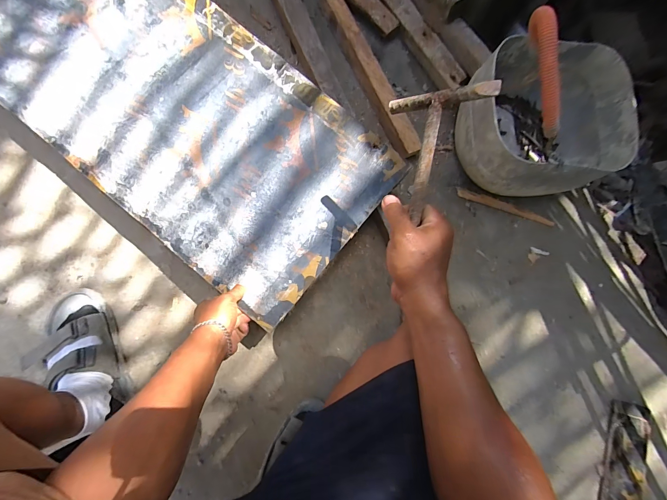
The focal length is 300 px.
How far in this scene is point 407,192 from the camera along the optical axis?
690mm

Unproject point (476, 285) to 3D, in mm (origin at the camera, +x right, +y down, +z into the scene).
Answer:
(330, 82, 700)

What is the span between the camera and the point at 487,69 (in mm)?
587

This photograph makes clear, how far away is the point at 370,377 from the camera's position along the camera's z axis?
0.346 meters

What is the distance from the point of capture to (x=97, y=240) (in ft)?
2.009

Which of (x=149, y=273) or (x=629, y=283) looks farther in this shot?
(x=629, y=283)

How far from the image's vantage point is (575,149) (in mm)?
714

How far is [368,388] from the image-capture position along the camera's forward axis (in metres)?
0.337

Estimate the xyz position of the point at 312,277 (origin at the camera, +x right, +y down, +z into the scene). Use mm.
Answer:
(-37, 47, 524)

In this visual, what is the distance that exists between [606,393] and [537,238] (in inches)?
15.49

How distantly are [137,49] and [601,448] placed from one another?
50.17 inches

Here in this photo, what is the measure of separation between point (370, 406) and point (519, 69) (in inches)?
28.79

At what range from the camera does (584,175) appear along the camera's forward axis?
0.587m

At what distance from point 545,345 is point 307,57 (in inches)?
33.26

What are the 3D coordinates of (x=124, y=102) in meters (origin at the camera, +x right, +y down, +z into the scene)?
(-0.381, -0.269, 0.553)

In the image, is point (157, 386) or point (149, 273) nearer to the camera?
point (157, 386)

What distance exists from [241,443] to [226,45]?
0.776m

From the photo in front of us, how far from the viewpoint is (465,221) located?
0.705 metres

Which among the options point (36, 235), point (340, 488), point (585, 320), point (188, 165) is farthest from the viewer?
point (585, 320)

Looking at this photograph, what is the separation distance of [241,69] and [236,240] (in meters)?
0.328

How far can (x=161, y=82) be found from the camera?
0.562m

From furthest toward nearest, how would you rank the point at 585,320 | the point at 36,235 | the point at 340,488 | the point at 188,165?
the point at 585,320
the point at 36,235
the point at 188,165
the point at 340,488
